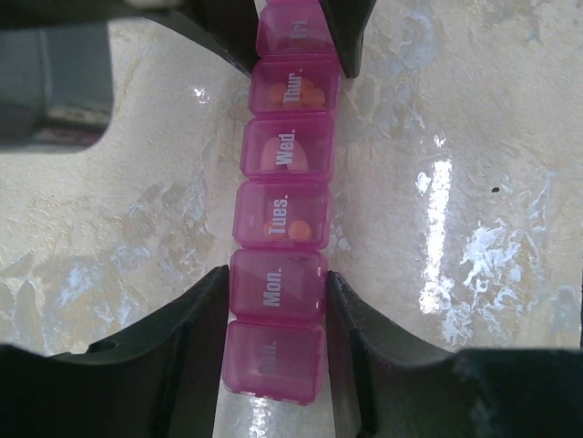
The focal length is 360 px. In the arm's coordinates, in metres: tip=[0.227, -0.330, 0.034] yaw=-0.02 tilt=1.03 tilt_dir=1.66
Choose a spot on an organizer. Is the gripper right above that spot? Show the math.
Organizer: at (276, 338)
Where the gripper would land: (277, 280)
Error right in the picture ~ 0.001 m
Error up in the picture ~ -0.021 m
Picture right, in the arm's axes = (cos(yaw), sin(yaw)) = (cos(-0.02), sin(-0.02)) = (1.000, -0.020)
Picture up, in the arm's axes = (-sin(yaw), cos(yaw)) = (0.020, 1.000)
Move = error right * picture right + error up * picture up = 0.001 * (1.000, -0.020) + (-0.021) * (0.020, 1.000) = (0.001, -0.021) m
New position = tip + move = (0.227, -0.330) + (0.001, -0.021) = (0.228, -0.351) m
Length of the move = sqrt(0.001**2 + (-0.021)**2) = 0.021 m
Lined up (within 0.02 m)? 0.021 >= 0.02, so no
